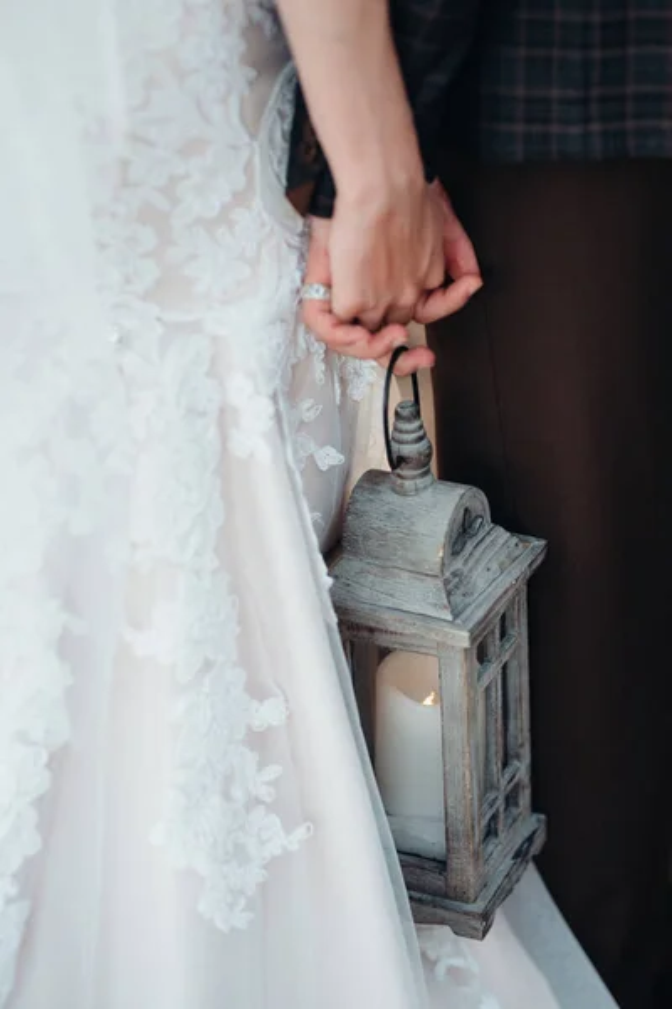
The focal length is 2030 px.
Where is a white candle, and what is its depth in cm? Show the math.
Pixel: (410, 752)
Edge pixels: (404, 653), (419, 853)
Size in pixels = sqrt((419 - 404)^2 + (853 - 653)^2) = 201 px
Physical size ≈ 12.1 cm
Distance = focal length * physical size / size in pixels = 2030 * 12.1 / 201 = 122.2 cm
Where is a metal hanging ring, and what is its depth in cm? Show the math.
Pixel: (387, 401)
Edge pixels: (390, 468), (404, 345)
Size in pixels = sqrt((404 - 390)^2 + (468 - 345)^2) = 124 px
Physical size ≈ 7.1 cm
Distance = focal length * physical size / size in pixels = 2030 * 7.1 / 124 = 116.2 cm
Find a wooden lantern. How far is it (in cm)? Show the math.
Pixel: (442, 680)
Edge pixels: (402, 402), (477, 937)
Size in pixels = sqrt((477 - 402)^2 + (937 - 402)^2) = 540 px
Physical size ≈ 32.0 cm
Distance = focal length * physical size / size in pixels = 2030 * 32.0 / 540 = 120.3 cm
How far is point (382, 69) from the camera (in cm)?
106.8
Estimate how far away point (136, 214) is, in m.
1.063
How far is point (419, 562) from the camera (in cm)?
117.0
